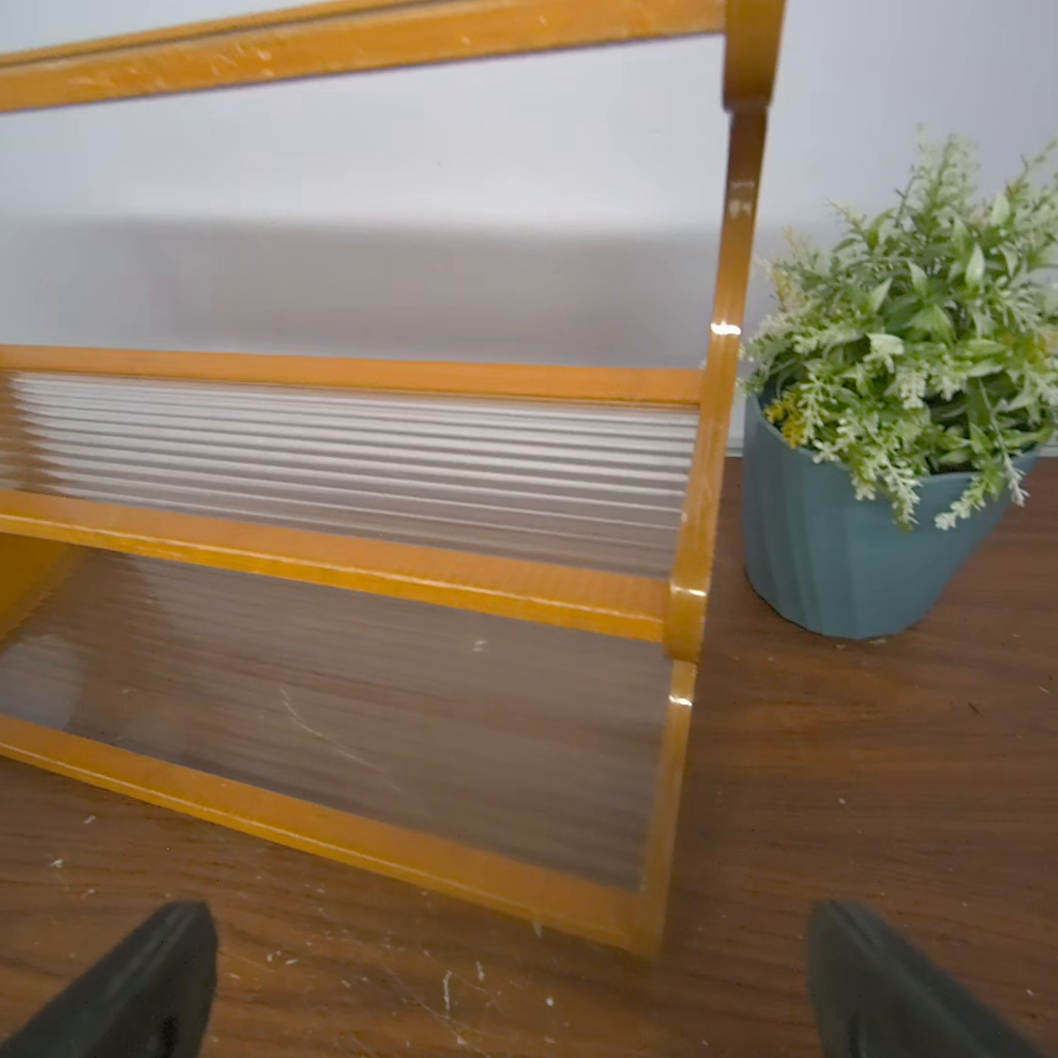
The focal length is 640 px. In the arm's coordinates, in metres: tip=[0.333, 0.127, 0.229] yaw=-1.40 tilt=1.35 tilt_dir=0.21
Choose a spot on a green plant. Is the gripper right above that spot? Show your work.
Green plant: at (921, 367)
Going straight down, the gripper lands: below the image
Error right in the image ~ 0.172 m
Error up in the image ~ 0.212 m
Image right, in the arm's axes = (cos(yaw), sin(yaw)) = (cos(-1.40), sin(-1.40)) = (0.170, -0.985)
Image up, in the arm's axes = (-sin(yaw), cos(yaw)) = (0.985, 0.170)
Move = error right * image right + error up * image up = 0.172 * (0.170, -0.985) + 0.212 * (0.985, 0.170) = (0.238, -0.133) m
Target = tip + move = (0.333, 0.127) + (0.238, -0.133) = (0.571, -0.006) m
Distance to move = sqrt(0.238**2 + (-0.133)**2) = 0.273 m
Lined up (within 0.02 m)? 0.273 >= 0.02, so no
